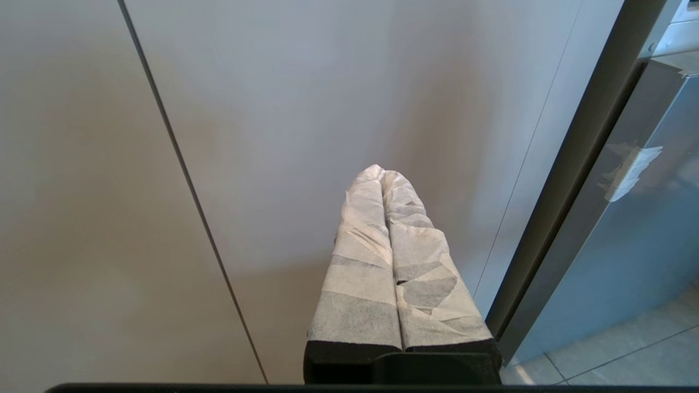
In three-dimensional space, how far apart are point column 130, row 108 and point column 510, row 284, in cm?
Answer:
77.4 cm.
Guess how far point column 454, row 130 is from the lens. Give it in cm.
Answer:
43.6 cm.
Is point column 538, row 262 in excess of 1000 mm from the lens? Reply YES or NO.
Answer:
NO.
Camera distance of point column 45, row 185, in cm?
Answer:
30.2 cm.
